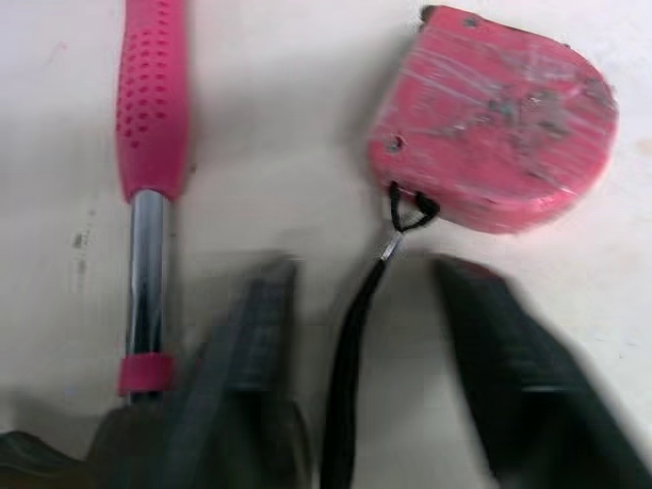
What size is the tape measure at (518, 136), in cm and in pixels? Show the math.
Real span ~ 5.7 cm
Edge pixels: (389, 89), (603, 168)
Span in pixels = sqrt((603 - 389)**2 + (168 - 89)**2) = 228 px
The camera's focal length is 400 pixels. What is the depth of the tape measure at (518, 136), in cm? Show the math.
Depth = focal length * real span / span in pixels = 400 * 5.7 / 228 = 10.0 cm
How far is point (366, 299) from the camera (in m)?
0.100
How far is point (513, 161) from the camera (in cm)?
9.7
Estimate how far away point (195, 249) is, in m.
0.115
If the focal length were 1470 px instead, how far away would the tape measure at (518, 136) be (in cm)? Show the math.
Depth = focal length * real span / span in pixels = 1470 * 5.7 / 228 = 36.8 cm
